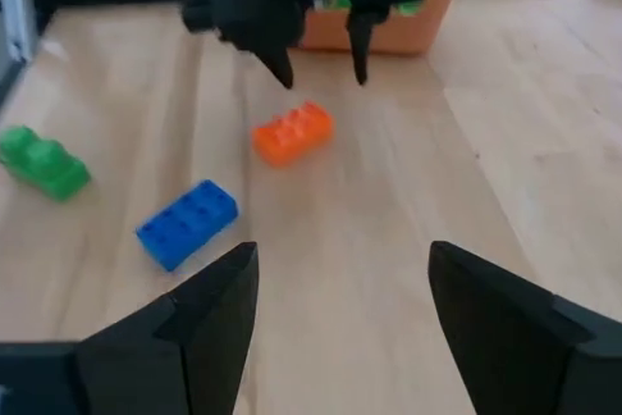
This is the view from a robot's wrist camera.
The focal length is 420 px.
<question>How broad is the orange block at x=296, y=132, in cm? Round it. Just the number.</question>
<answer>4</answer>
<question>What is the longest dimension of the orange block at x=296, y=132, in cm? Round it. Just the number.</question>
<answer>7</answer>
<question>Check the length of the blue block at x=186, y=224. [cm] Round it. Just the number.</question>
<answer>6</answer>
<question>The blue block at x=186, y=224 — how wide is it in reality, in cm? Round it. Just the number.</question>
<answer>4</answer>
